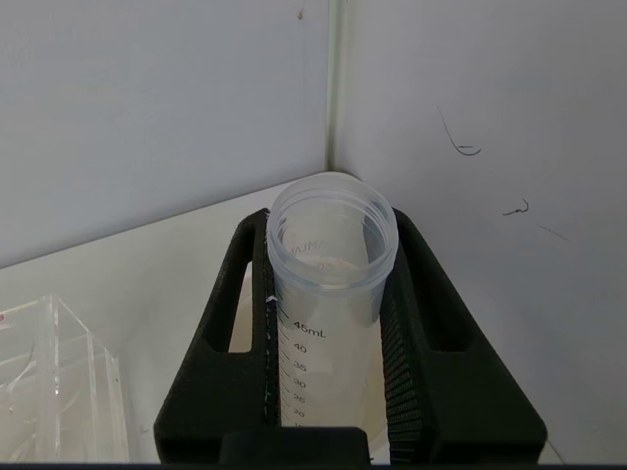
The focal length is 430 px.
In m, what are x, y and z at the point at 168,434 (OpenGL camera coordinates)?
(-0.024, -0.032, -0.067)

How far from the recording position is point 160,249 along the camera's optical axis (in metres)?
0.288

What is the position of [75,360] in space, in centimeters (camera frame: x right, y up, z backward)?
(-12.1, -6.4, -20.8)

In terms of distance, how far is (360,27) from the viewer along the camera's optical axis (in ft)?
0.804

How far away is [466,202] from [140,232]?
0.712 ft

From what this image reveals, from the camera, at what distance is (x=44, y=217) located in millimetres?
270

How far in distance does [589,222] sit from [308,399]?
0.367 ft

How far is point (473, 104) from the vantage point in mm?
183

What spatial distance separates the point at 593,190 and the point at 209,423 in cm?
14.0

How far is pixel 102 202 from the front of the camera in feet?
0.920

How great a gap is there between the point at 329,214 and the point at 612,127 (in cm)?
8.9

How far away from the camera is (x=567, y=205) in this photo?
6.15 inches

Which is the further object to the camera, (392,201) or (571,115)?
(392,201)

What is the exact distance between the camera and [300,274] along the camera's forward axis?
10.0 centimetres

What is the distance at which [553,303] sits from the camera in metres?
0.179

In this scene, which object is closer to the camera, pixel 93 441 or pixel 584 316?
pixel 584 316

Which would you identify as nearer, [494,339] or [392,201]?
[494,339]
